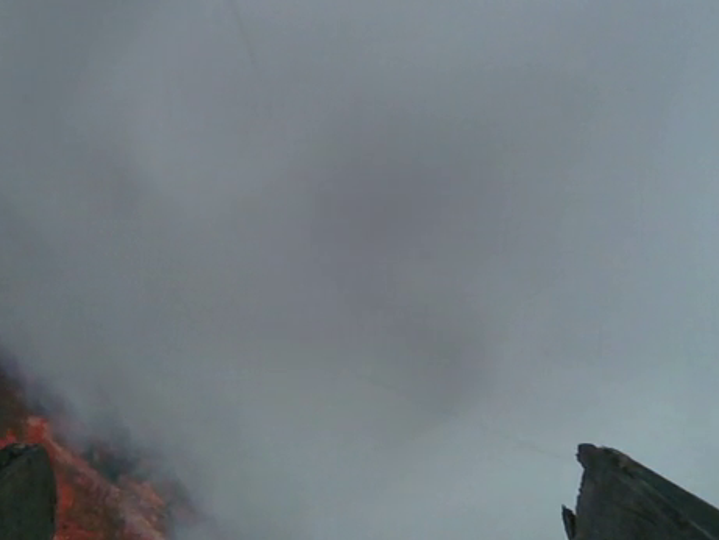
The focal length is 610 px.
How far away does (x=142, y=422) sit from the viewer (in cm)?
15.7

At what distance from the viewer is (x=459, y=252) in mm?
119

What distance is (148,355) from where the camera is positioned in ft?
0.490

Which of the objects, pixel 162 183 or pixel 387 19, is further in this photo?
pixel 162 183

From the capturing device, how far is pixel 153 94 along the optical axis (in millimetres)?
126

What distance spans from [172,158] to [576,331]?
0.089 metres

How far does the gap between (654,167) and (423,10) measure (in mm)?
47

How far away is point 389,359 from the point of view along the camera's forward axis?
5.13 inches

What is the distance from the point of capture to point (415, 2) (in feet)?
0.349

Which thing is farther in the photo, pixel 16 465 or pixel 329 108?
pixel 329 108

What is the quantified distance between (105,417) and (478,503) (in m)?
0.099

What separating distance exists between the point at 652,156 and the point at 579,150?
0.011 meters

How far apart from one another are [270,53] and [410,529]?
11.0 cm

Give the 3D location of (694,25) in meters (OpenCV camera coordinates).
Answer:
(0.051, -0.037, 0.097)

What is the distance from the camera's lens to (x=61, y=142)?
0.447 feet

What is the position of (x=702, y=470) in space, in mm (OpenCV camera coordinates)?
(64, 37, 119)

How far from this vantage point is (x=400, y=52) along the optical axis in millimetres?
110

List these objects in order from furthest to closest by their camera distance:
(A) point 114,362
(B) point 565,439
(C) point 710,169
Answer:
(A) point 114,362 → (B) point 565,439 → (C) point 710,169

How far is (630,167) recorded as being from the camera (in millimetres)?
106

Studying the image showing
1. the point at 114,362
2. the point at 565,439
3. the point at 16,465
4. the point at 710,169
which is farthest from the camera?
the point at 114,362

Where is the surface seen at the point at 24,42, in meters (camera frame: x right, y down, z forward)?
(-0.076, -0.051, 0.131)

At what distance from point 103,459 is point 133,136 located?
93 millimetres
